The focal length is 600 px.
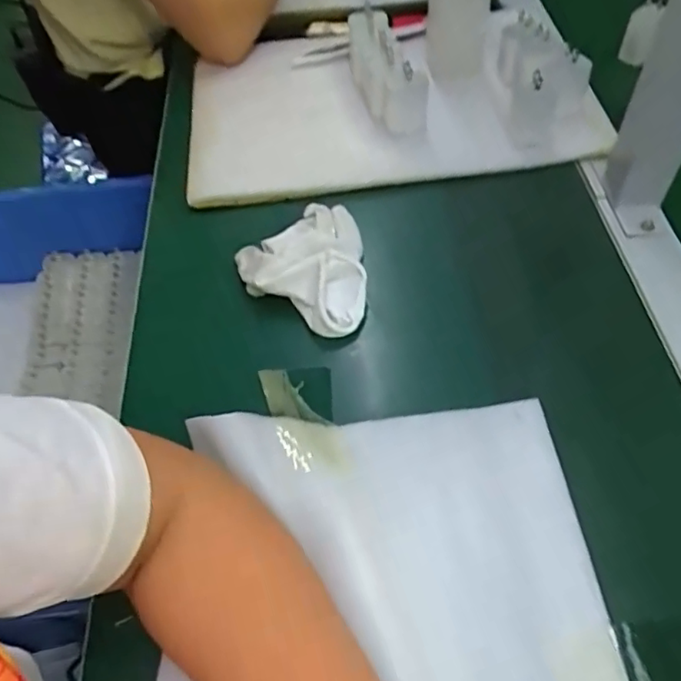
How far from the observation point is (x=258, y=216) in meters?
0.55

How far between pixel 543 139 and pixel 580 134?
0.194 feet

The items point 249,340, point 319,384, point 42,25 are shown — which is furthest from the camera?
point 42,25

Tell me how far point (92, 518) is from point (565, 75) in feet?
1.71

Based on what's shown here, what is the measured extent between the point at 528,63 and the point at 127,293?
522mm

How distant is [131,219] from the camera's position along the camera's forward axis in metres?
0.74

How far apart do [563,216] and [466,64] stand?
0.25 m

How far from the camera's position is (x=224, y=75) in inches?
26.13

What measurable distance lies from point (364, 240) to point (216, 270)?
0.13 m

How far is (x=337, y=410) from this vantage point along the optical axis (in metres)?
0.44

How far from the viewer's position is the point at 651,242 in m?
0.51

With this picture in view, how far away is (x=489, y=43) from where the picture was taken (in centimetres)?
61.8

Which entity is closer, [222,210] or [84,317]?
[222,210]

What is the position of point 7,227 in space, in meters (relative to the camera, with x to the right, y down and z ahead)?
(-0.418, -0.141, 0.758)

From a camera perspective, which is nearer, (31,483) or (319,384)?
(31,483)

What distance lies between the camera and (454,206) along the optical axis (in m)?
0.53

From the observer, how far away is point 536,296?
19.37 inches

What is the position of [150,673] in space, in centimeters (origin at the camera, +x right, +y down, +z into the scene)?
(-10.5, 18.4, 33.3)

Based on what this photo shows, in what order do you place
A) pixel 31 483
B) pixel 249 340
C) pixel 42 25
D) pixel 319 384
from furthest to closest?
1. pixel 42 25
2. pixel 249 340
3. pixel 319 384
4. pixel 31 483

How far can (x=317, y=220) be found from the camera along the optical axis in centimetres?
51.5

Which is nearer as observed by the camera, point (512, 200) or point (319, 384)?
point (319, 384)

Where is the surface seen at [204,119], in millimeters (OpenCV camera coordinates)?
(-136, -221, 603)

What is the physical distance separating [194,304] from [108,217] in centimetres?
29.8
